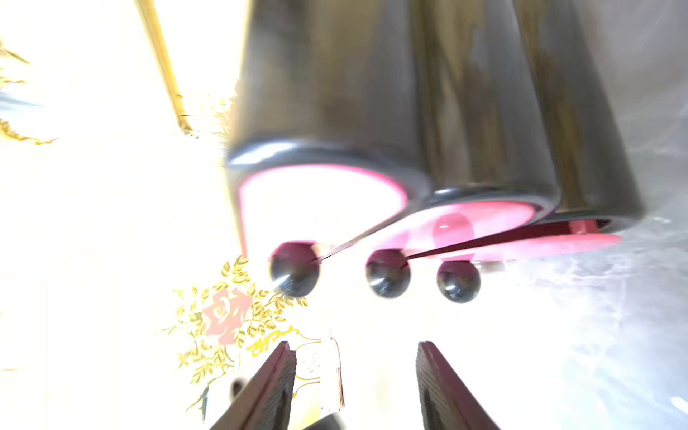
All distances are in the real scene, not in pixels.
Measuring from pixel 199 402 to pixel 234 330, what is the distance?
0.485ft

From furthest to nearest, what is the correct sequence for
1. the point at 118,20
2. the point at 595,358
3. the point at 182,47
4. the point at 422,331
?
the point at 182,47 → the point at 118,20 → the point at 422,331 → the point at 595,358

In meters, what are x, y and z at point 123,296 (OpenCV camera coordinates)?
(-0.524, 0.172, 0.553)

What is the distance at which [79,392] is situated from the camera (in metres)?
0.488

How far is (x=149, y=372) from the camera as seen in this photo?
0.531m

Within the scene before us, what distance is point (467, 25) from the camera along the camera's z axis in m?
0.083

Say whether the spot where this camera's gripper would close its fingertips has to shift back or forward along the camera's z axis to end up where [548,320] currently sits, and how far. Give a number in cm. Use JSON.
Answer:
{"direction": "forward", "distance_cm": 5.7}

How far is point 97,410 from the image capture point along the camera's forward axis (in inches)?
19.19

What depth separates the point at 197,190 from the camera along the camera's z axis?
2.204 ft

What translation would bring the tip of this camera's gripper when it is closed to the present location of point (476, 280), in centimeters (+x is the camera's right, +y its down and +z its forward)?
(8.7, -0.9, 7.4)

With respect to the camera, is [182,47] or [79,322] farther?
[79,322]

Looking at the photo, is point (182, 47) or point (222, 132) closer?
point (182, 47)

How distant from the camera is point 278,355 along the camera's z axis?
0.267 ft

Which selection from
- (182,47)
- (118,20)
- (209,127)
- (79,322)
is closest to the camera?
(118,20)

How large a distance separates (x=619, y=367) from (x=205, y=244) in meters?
0.736

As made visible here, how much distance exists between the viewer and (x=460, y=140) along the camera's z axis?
74mm

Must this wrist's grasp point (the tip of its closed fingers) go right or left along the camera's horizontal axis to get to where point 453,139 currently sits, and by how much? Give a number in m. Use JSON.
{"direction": "right", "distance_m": 0.031}

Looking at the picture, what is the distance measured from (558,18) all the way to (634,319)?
144 millimetres

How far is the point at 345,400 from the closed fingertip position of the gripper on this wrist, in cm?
39.9

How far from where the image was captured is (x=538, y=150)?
0.080 metres

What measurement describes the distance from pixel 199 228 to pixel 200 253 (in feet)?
0.210

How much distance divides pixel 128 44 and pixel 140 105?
0.167 m

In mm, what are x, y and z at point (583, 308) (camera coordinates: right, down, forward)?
(132, 49, 137)

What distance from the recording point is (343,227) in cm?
10.1

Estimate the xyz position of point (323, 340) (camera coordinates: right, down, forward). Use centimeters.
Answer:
(-6.2, 26.0, 54.0)

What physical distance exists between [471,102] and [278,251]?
0.101m
